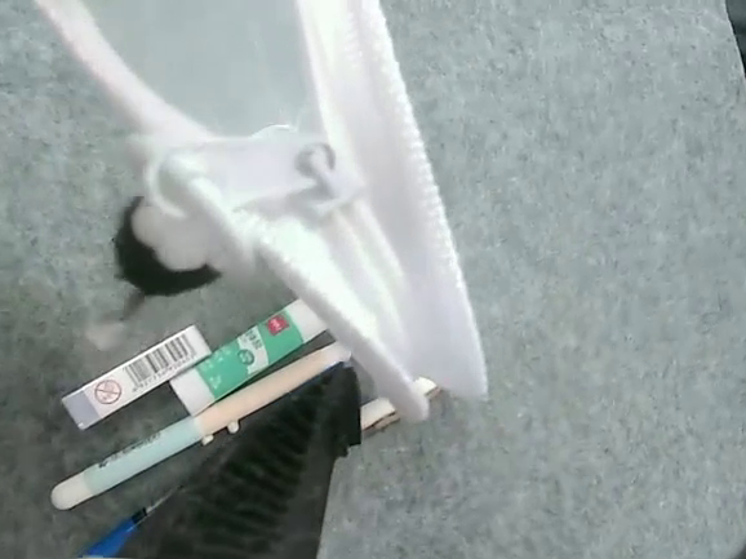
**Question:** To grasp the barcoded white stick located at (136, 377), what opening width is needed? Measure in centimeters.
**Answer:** I'd put it at 1.5cm.

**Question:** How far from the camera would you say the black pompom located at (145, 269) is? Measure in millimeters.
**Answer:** About 262mm from the camera.

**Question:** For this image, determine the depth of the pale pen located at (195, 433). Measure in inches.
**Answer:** 10.1in, roughly.

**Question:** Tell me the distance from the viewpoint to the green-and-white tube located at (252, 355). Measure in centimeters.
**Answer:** Depth: 26.3cm.

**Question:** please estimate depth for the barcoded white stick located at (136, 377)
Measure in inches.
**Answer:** It's roughly 9.6in from the lens.

